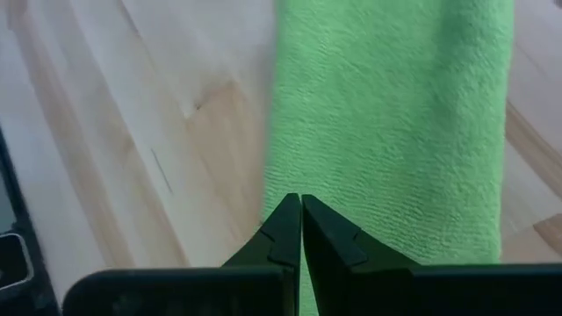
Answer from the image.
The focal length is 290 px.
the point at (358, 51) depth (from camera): 14.1 cm.
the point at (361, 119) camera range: 13.8 cm.
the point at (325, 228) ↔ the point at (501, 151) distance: 9.3 cm.
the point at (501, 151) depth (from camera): 11.8 cm.
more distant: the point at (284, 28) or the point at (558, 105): The point at (284, 28).
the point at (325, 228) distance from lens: 7.8 cm.
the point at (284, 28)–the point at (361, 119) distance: 6.6 cm.
